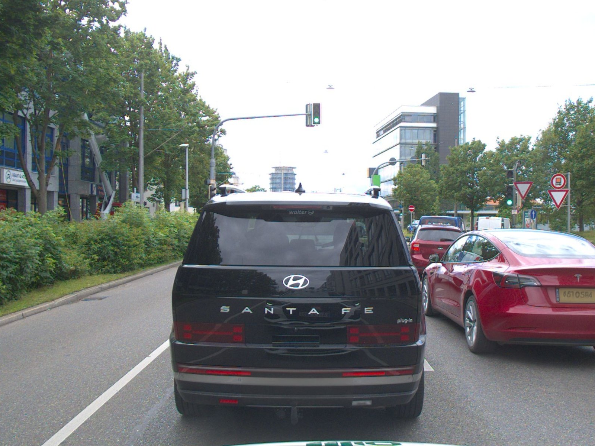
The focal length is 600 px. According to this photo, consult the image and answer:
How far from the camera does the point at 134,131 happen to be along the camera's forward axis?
42446mm

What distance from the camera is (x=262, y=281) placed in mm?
3750

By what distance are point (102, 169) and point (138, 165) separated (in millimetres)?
2569

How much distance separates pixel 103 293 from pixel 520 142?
2094 inches

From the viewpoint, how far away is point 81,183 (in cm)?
4203

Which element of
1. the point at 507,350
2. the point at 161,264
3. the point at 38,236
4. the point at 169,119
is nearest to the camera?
the point at 507,350

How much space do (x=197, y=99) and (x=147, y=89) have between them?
15.6m

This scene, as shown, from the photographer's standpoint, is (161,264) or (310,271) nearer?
(310,271)

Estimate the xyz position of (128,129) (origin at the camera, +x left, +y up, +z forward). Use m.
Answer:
(12.42, 6.57, 44.79)

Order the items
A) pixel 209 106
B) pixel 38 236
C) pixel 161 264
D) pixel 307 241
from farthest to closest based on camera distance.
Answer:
pixel 209 106 → pixel 161 264 → pixel 38 236 → pixel 307 241

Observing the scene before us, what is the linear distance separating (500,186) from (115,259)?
4726cm

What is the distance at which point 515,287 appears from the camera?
6.16m

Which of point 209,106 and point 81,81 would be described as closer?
point 81,81

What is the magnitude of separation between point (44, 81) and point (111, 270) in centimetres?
1184

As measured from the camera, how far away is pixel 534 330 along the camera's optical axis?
238 inches

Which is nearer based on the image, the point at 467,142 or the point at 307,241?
the point at 307,241

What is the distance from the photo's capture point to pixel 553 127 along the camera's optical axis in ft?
204

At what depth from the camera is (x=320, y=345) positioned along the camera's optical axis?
3.77 m

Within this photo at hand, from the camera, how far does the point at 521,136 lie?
193 ft

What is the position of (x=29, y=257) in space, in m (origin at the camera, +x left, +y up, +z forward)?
(5.11, -0.62, 11.70)

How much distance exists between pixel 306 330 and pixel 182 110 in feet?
148

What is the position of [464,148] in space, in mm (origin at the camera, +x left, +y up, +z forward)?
(-17942, 7578, 63677)

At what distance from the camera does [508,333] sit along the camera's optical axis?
624cm
